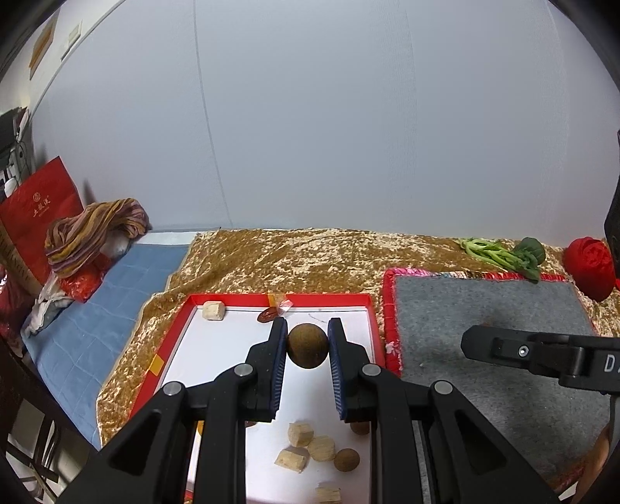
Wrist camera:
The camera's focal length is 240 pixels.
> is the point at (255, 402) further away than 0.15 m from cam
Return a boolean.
false
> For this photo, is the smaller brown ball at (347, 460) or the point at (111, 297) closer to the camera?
smaller brown ball at (347, 460)
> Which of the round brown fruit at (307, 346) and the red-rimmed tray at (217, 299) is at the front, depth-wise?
round brown fruit
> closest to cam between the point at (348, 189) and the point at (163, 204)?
point at (348, 189)
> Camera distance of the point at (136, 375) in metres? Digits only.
0.239
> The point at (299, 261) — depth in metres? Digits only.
0.400
